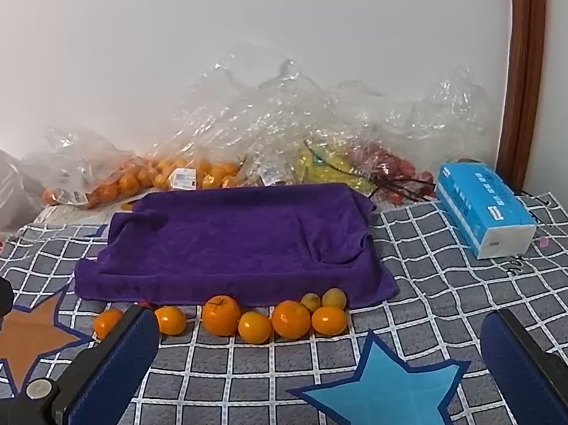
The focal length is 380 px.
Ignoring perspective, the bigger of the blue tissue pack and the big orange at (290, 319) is the blue tissue pack.
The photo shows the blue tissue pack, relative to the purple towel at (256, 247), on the right.
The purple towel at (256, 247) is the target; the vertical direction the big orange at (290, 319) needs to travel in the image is up.
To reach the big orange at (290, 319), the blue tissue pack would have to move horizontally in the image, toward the left.
